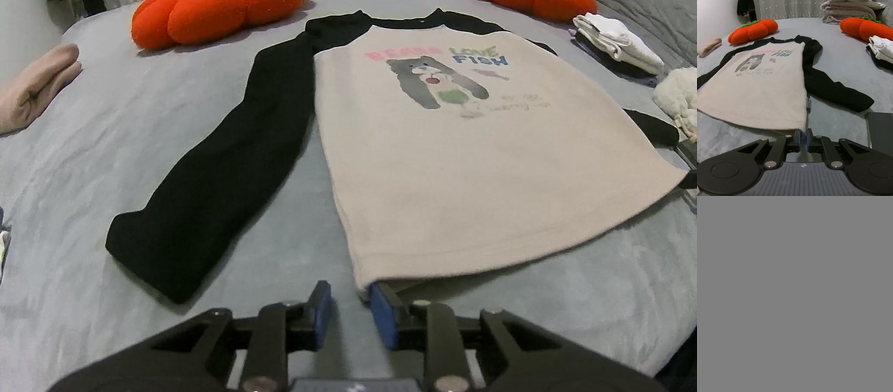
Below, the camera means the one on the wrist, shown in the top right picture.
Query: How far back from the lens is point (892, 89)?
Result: I'd say 0.230 metres.
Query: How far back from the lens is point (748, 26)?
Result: I'd say 0.628 metres.
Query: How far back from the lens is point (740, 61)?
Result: I'd say 0.394 metres.
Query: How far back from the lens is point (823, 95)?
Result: I'd say 0.223 metres.
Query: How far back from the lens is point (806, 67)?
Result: I'd say 0.287 metres.
